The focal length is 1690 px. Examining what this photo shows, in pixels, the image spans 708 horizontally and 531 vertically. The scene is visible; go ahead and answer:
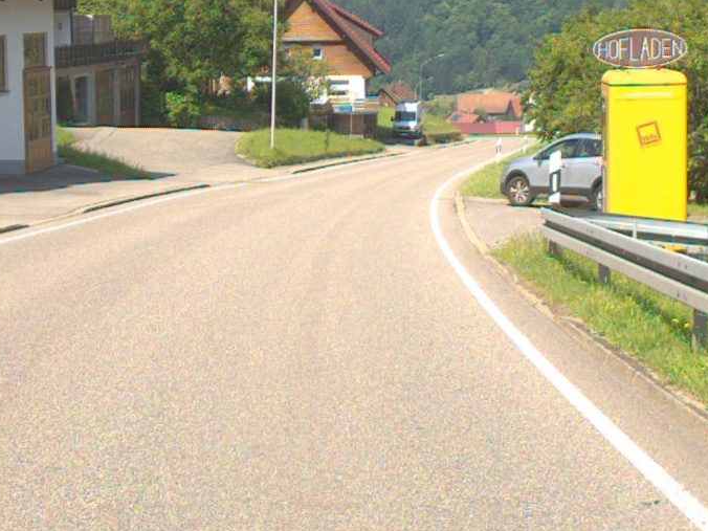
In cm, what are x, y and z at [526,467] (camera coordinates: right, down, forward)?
(83, 92, 828)

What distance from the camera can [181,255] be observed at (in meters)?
21.8

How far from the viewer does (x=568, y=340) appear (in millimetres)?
13485

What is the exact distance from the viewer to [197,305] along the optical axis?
15598 mm

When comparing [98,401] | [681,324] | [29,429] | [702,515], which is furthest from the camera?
[681,324]

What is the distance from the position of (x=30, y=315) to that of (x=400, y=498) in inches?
295

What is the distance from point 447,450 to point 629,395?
7.74 ft

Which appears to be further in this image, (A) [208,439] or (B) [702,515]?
(A) [208,439]

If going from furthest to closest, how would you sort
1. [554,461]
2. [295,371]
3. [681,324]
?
1. [681,324]
2. [295,371]
3. [554,461]

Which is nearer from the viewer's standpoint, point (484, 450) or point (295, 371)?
point (484, 450)

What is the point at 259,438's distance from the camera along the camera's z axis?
880 cm

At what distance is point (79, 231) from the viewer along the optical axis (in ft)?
86.8

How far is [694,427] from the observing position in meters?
9.51

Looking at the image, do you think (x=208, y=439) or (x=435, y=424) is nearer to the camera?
(x=208, y=439)

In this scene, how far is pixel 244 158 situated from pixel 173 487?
5935cm

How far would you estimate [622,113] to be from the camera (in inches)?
868

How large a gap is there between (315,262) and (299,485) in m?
13.3

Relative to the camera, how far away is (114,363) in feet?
38.0

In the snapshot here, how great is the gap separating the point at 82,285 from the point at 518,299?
4410 mm

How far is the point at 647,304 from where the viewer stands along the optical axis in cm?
1323

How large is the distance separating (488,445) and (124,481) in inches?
81.6

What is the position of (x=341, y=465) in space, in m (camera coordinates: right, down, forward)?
(-0.06, 0.91, 8.23)

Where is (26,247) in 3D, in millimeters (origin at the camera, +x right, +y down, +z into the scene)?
(-4379, -226, 22468)
